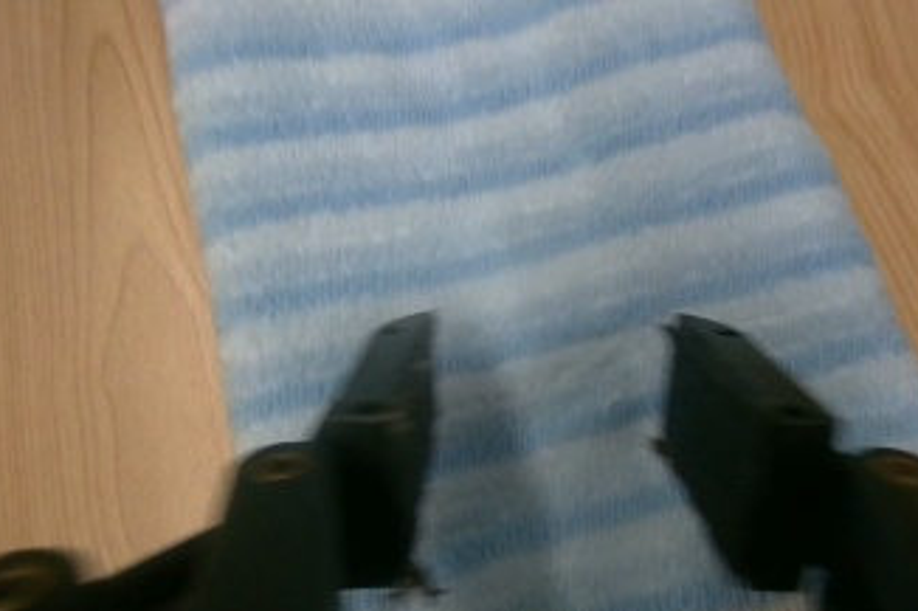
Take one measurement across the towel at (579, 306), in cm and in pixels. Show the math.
Real size ≈ 15.8 cm
Edge pixels: (227, 367), (870, 256)
Size in the image = √((870 − 227)² + (367 − 256)²) = 653 px
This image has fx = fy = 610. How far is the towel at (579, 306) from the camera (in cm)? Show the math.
Depth = focal length × real size ÷ size in the image = 610 × 15.8 ÷ 653 = 14.8 cm
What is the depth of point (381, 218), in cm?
15.0
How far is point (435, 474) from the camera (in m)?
0.135
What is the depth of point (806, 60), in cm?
16.6
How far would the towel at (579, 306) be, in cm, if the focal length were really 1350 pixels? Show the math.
Depth = focal length × real size ÷ size in the image = 1350 × 15.8 ÷ 653 = 32.7 cm
